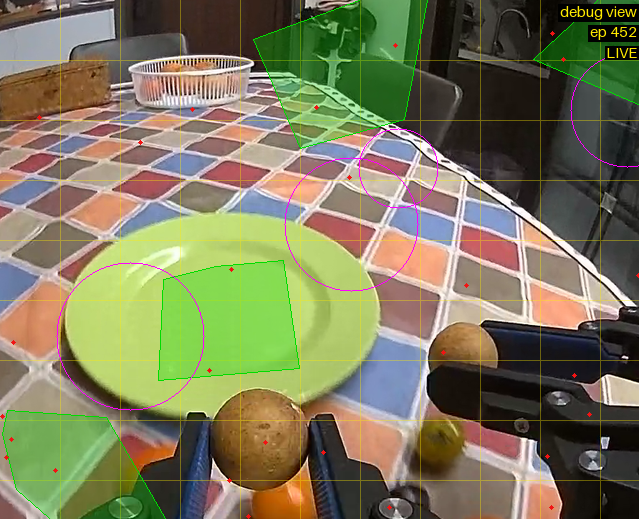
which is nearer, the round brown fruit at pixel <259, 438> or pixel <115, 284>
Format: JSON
{"answer": "round brown fruit at pixel <259, 438>"}
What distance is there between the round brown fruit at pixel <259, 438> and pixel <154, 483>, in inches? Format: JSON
{"answer_in": 1.1}
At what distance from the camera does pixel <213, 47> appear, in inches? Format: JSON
{"answer_in": 86.6}
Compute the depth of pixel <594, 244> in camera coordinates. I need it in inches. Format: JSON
{"answer_in": 49.9}
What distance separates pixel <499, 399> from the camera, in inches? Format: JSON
{"answer_in": 4.7}
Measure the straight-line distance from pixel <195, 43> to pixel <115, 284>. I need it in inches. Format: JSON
{"answer_in": 89.2}
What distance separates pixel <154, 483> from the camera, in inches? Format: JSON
{"answer_in": 3.2}
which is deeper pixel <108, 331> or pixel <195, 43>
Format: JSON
{"answer": "pixel <195, 43>"}
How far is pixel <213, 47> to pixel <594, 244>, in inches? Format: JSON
{"answer_in": 81.2}
